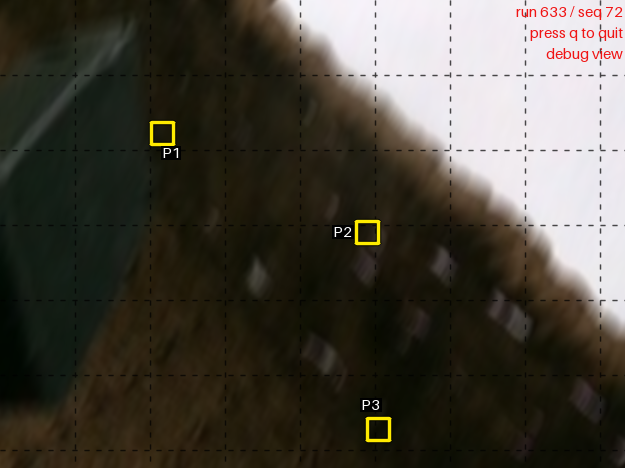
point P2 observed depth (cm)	15.1
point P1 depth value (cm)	21.8
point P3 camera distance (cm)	21.7
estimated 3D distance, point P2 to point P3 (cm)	8.5
